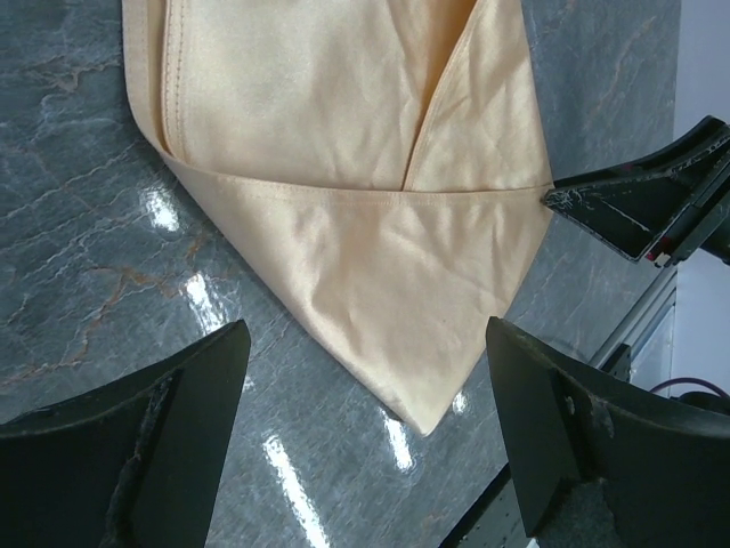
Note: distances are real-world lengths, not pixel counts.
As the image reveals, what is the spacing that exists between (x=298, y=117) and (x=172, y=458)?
0.526ft

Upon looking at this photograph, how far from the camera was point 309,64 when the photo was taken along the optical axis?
206mm

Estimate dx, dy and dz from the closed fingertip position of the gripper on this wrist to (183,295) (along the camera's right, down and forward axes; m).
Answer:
(-0.078, -0.011, 0.038)

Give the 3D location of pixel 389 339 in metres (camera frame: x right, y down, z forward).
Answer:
(0.011, 0.037, 0.261)

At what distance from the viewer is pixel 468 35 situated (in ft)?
0.820

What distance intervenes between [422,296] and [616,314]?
1.255 ft

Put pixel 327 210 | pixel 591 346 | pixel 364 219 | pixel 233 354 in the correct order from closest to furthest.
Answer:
1. pixel 233 354
2. pixel 327 210
3. pixel 364 219
4. pixel 591 346

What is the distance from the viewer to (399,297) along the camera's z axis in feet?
0.873

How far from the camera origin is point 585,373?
3.79 inches

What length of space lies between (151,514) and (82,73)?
0.474ft

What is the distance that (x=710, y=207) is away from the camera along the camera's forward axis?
0.930 ft

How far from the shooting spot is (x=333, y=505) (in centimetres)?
27.2

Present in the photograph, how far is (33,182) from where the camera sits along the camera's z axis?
0.485 feet

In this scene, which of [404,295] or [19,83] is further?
[404,295]

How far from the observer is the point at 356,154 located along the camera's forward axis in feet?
0.768

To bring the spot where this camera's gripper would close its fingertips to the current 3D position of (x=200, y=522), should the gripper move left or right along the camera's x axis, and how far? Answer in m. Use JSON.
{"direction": "left", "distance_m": 0.040}

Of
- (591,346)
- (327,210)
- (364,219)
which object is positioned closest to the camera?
(327,210)

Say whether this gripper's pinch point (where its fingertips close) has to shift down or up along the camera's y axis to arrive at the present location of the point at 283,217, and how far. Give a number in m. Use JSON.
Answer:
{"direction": "up", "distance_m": 0.044}

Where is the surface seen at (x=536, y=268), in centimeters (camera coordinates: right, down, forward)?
(14.4, -0.6, 38.9)

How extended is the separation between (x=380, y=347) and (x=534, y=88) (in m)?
0.214

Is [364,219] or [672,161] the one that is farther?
[672,161]

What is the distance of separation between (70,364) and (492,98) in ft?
0.908

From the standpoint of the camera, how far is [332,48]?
0.213m

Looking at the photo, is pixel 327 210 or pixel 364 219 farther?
pixel 364 219

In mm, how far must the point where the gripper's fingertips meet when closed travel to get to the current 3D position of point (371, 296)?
100

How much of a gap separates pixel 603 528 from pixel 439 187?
0.228 meters

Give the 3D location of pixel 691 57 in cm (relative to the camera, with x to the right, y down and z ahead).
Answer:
(39.2, -26.7, 54.1)
